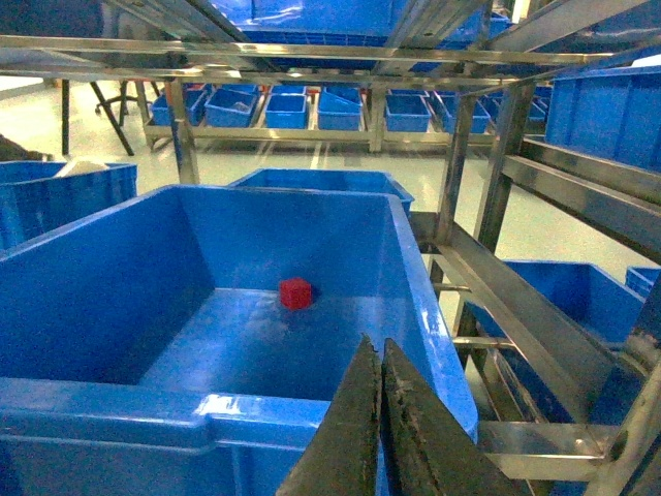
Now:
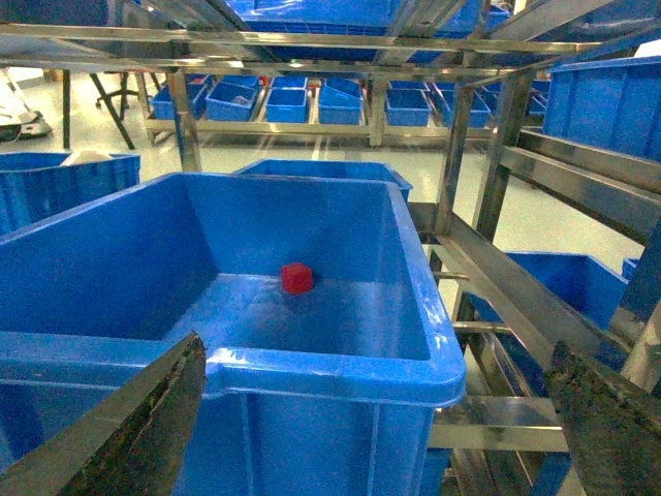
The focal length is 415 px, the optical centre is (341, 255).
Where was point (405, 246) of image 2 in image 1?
[407, 266]
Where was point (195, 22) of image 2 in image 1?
[190, 33]
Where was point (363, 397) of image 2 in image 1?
hidden
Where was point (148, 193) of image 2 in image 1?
[142, 208]
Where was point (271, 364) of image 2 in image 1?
[265, 414]
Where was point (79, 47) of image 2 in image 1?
[75, 58]
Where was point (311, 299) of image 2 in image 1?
[310, 315]
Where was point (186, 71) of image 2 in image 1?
[183, 81]
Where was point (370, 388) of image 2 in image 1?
hidden
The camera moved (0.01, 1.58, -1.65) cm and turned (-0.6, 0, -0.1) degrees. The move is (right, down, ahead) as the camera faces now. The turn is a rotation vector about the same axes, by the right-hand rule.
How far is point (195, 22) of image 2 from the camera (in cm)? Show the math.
Same point in image 1: (190, 33)
Lens distortion: small
Without the rotation = (190, 33) rotated by (0.6, 0, 0.1) degrees = (190, 27)
Disparity in x = 190 - 195 = -5 px, too small to triangulate
Estimated depth: about 45.0 cm
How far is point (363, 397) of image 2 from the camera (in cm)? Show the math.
Same point in image 1: hidden, so can't triangulate
Estimated depth: about 19.5 cm
